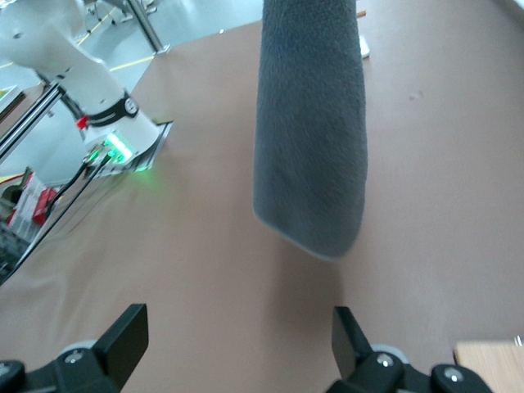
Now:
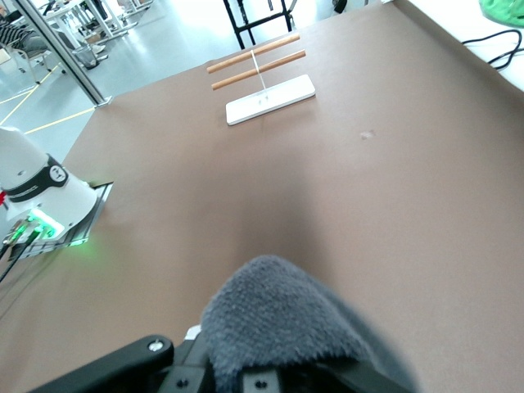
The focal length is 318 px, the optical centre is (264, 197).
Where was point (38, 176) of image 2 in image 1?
[115, 106]
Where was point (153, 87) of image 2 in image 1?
[210, 39]
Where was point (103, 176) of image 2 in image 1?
[164, 115]
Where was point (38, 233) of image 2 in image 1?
[109, 157]
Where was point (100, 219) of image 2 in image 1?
[161, 151]
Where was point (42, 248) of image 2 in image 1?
[111, 171]
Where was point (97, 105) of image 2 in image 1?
[156, 52]
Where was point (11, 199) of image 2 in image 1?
[91, 124]
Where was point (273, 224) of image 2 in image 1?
hidden
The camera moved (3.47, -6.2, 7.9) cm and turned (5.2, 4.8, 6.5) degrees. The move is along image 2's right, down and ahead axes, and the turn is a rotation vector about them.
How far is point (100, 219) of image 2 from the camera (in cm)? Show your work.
In image 1: (161, 151)
Lens distortion: small
With the camera's turn undone = (161, 151) rotated by (-5.2, -4.8, -6.5) degrees = (129, 193)
Shift in x = 129 − 100 = 29 px
Pixels from centre = 129 − 264 = -135 px
Depth = (focal length × move right − pixels from centre × move ahead) / shift = (318 × 3.47 − (-135) × 7.9) / 29 = (1103.46 − (-1066.5)) / 29 = 2169.96 / 29 = 74.8 cm
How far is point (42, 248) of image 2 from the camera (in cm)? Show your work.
In image 1: (111, 171)
Lens distortion: small
With the camera's turn undone = (111, 171) rotated by (-5.2, -4.8, -6.5) degrees = (77, 219)
Shift in x = 77 − 42 = 35 px
Pixels from centre = 77 − 264 = -187 px
Depth = (focal length × move right − pixels from centre × move ahead) / shift = (318 × 3.47 − (-187) × 7.9) / 35 = (1103.46 − (-1477.3)) / 35 = 2580.76 / 35 = 73.7 cm
